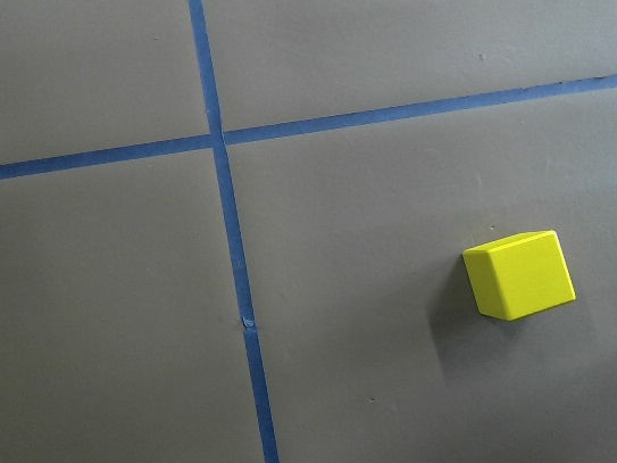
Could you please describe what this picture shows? A bright yellow block sits on a plain grey surface marked with crossing strips of blue tape.
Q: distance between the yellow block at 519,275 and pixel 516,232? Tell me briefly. Straight-line distance, the yellow block at 519,275 to pixel 516,232: 6.3 centimetres.
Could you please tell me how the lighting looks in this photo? Rather dim, with soft shadows.
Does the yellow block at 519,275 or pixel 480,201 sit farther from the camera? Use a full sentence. Of the yellow block at 519,275 and pixel 480,201, the more distant from the viewpoint is pixel 480,201.
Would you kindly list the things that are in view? A yellow block, blue tape lines and a grey surface are in view.
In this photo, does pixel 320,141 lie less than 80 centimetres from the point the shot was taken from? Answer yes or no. Yes
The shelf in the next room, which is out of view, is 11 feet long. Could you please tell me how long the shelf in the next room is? 11 feet
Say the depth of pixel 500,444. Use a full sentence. Pixel 500,444 is at a depth of 38.0 centimetres.
